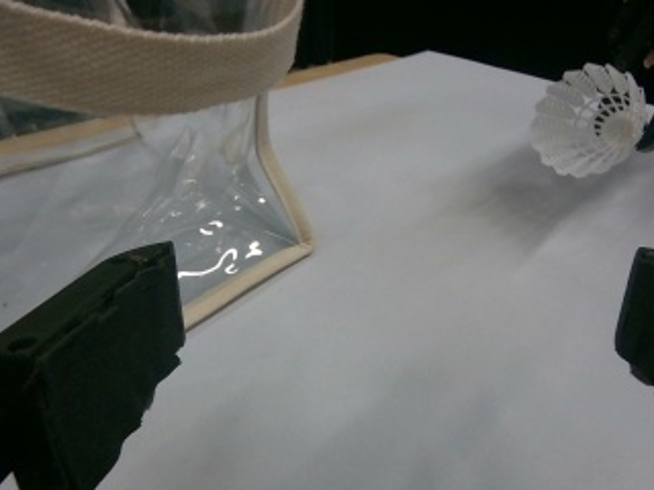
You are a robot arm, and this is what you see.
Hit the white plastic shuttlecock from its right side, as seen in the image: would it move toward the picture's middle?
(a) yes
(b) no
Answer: (a) yes
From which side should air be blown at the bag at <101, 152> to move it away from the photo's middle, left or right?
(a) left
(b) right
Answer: (b) right
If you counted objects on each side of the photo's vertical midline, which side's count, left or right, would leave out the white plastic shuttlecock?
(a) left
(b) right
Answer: (a) left
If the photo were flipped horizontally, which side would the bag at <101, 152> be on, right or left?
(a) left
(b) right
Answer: (b) right
